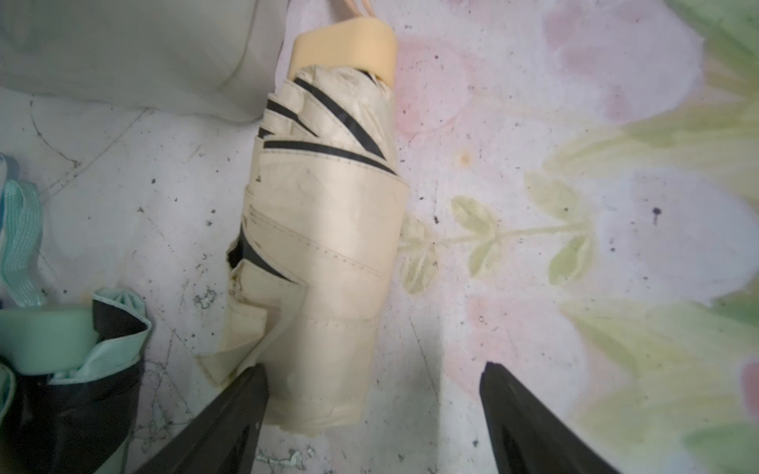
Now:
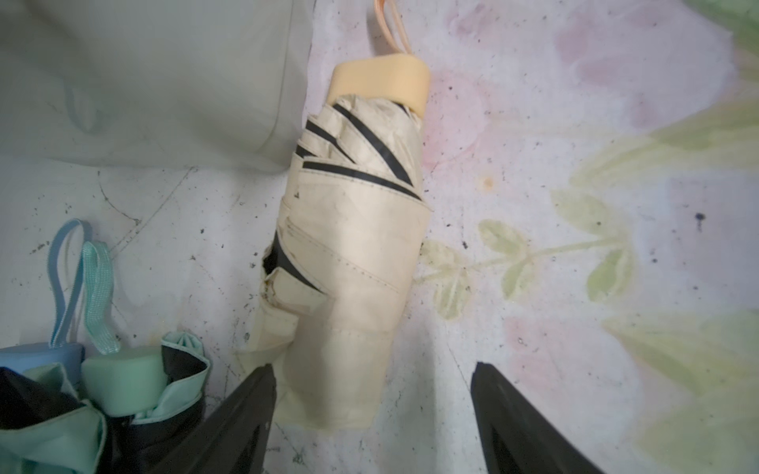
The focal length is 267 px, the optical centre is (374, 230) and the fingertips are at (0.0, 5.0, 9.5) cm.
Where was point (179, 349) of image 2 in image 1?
[114, 306]
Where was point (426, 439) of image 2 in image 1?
[379, 413]
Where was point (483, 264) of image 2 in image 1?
[452, 240]
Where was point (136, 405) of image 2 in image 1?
[55, 363]
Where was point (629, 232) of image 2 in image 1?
[593, 220]
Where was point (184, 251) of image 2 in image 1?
[130, 201]
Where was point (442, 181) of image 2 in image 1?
[419, 153]
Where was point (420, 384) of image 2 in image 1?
[378, 357]
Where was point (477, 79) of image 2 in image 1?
[464, 51]
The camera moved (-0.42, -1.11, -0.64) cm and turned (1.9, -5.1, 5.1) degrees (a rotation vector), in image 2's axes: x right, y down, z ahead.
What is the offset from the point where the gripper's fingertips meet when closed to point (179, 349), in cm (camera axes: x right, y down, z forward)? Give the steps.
Same point in image 1: (114, 306)
Lens distortion: small, but non-square pixels can throw off triangulation
Estimated depth ~ 13.9 cm
Right of the camera ~ -10.2 cm
Down from the camera ~ 5.8 cm
Offset = (right, down, depth) - fingertips = (-10.2, 5.8, 13.9) - (0.0, 5.0, 9.5) = (-10.2, 0.8, 4.4) cm
Between the fingers? no
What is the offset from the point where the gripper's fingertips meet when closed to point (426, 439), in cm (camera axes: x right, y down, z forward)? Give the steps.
Same point in image 1: (379, 413)
Lens distortion: small
Corrected for the turn = (379, 413) rotated by (-1.9, 5.1, -5.1) degrees = (420, 426)
Disparity in y = 426 - 439 = -13 px
Pixels from centre = 426 - 230 = 196 px
Depth = (focal length * move down - pixels from centre * move ahead) / disparity = (267 * (-1.11) - 196 * (-0.64)) / (-13) = (-296.37 - (-125.44)) / (-13) = -170.93 / (-13) = 13.1 cm
Right of the camera ~ 2.6 cm
Down from the camera ~ 9.6 cm
Offset = (right, down, depth) - fingertips = (2.6, 9.6, 13.1) - (0.0, 5.0, 9.5) = (2.6, 4.6, 3.6) cm
Between the fingers? no
